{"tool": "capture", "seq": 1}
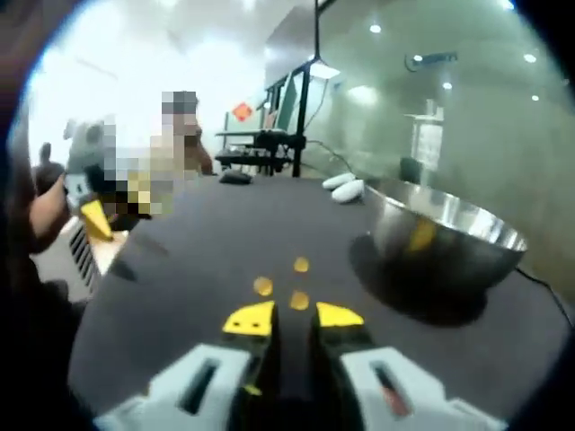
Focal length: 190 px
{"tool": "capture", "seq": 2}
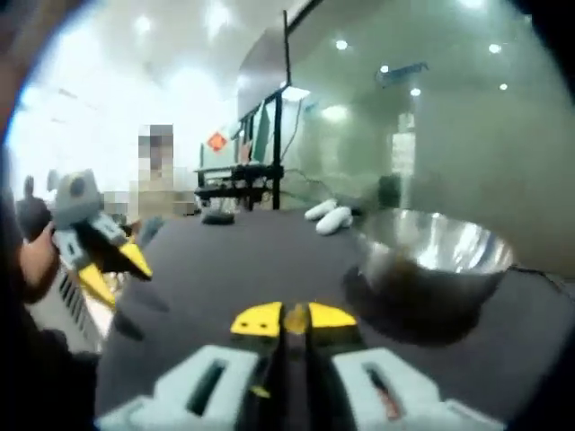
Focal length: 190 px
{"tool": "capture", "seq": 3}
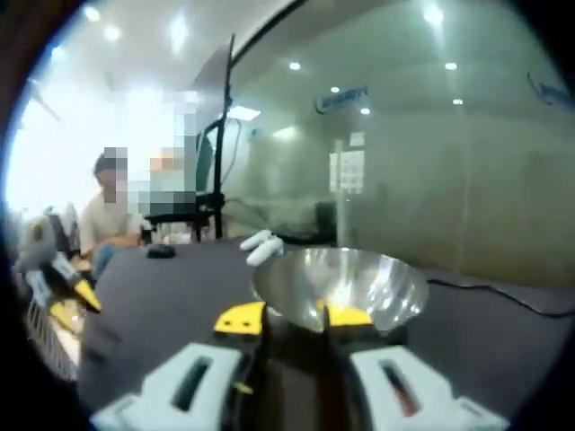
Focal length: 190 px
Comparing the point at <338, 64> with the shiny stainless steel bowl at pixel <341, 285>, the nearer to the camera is the shiny stainless steel bowl at pixel <341, 285>.
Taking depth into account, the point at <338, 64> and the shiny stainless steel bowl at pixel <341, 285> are 76.3 cm apart.
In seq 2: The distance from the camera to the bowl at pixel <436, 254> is 21.5 cm.
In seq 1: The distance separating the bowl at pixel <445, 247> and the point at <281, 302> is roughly 12.9 cm.
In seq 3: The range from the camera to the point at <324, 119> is 64.7 cm.
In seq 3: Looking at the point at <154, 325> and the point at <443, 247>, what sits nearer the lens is the point at <154, 325>.
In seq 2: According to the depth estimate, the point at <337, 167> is 89.8 cm from the camera.
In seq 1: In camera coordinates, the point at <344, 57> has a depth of 77.4 cm.
